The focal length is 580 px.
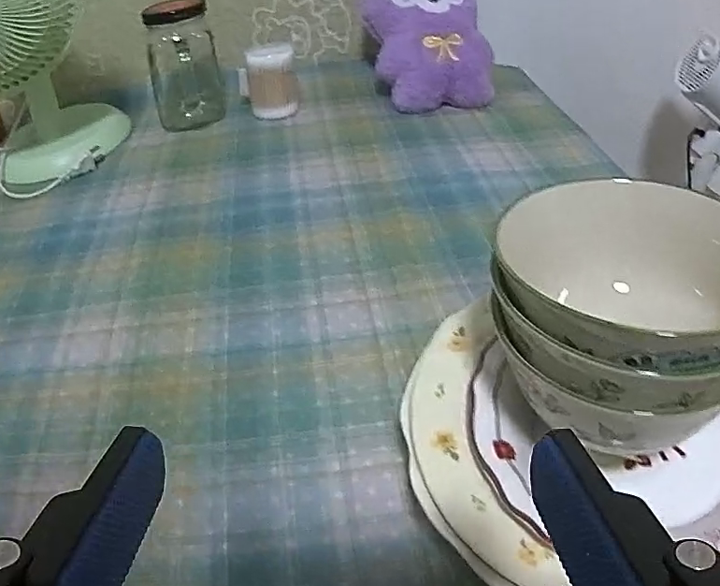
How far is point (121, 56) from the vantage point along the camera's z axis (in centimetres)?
65.9

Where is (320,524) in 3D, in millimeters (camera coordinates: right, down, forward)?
(-19, 112, 262)

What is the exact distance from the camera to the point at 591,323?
17.6cm

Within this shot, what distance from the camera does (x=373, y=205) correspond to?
0.470m

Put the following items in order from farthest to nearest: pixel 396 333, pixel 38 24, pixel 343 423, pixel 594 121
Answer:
1. pixel 594 121
2. pixel 38 24
3. pixel 396 333
4. pixel 343 423

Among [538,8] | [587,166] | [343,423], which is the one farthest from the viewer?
[538,8]

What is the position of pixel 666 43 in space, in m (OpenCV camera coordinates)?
(0.474, -0.380, 0.737)

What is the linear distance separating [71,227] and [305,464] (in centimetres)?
32.5

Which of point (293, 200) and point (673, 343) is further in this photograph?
point (293, 200)

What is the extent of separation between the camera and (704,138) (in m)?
0.672

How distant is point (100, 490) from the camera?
0.086m

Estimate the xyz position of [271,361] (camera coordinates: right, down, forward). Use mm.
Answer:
(-53, 42, 343)

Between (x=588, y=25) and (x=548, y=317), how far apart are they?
0.700 metres

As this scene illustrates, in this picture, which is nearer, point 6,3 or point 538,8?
point 6,3

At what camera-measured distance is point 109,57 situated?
2.150ft

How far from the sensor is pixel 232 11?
64.7 cm

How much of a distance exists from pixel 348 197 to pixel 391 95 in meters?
0.198

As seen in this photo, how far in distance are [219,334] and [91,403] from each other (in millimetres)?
94

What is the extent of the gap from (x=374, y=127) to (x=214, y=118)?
181mm

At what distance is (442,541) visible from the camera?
0.253m

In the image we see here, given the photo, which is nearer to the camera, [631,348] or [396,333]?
[631,348]

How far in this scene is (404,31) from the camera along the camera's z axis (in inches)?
22.90

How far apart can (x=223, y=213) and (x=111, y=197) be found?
0.126 m
